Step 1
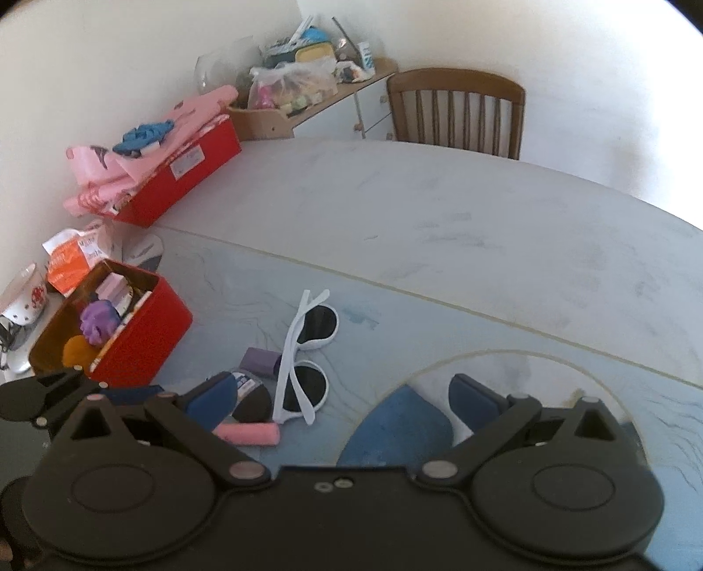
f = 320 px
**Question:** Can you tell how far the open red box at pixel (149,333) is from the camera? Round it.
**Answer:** 28 cm.

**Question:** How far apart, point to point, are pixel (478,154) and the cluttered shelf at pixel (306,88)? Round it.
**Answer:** 47 cm.

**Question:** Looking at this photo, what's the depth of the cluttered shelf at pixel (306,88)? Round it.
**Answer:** 67 cm.

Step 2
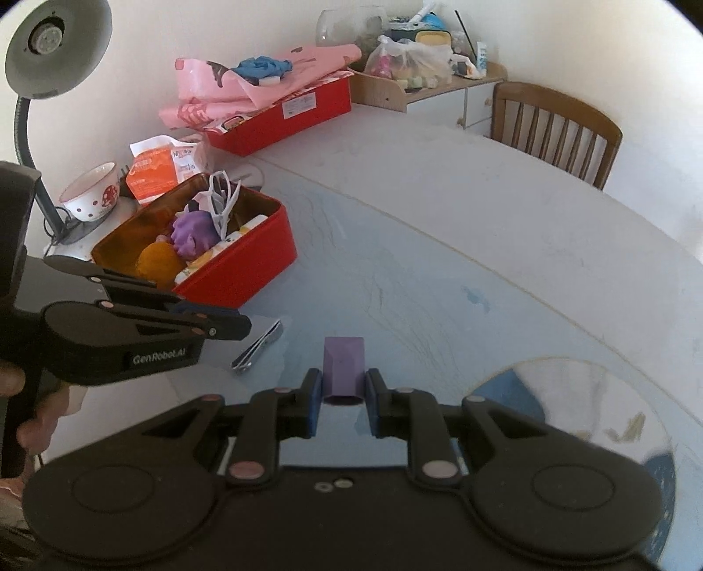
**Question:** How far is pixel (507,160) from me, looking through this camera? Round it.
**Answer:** 45 cm.

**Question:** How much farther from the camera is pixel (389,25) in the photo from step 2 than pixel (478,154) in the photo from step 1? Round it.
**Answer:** 25 cm.

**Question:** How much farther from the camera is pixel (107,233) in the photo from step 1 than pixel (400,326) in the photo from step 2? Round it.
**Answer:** 16 cm.

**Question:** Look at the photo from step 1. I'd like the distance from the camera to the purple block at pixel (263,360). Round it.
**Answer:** 26 cm.

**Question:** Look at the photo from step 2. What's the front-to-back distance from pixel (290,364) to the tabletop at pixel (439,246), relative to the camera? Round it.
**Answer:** 7 cm.

